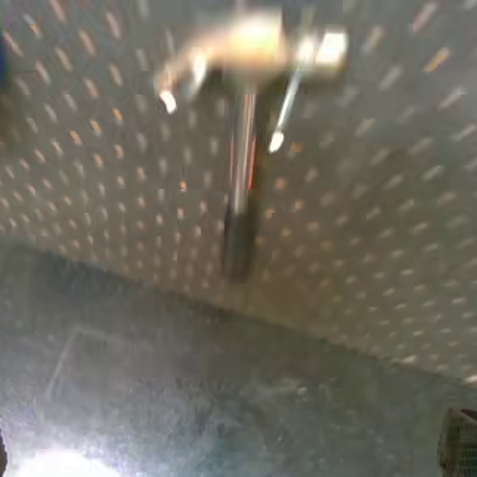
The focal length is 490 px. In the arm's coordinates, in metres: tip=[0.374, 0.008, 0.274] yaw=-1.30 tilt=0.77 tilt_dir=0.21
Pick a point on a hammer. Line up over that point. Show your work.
Hammer: pixel (247, 104)
Where the gripper would land: (203, 409)
Gap right in the picture ≈ 0.012 m
Gap up in the picture ≈ 0.124 m
Picture right, in the arm's axes = (cos(yaw), sin(yaw)) = (cos(-1.30), sin(-1.30)) = (0.267, -0.964)
Picture up, in the arm's axes = (-sin(yaw), cos(yaw)) = (0.964, 0.267)
Move = gap right · picture right + gap up · picture up = 0.012 · (0.267, -0.964) + 0.124 · (0.964, 0.267) = (0.123, 0.022) m
Target = tip + move = (0.374, 0.008) + (0.123, 0.022) = (0.497, 0.030) m
Distance to move = √(0.123² + 0.022²) = 0.125 m
Lined up before the move (within 0.02 m)? 0.125 ≥ 0.02, so no
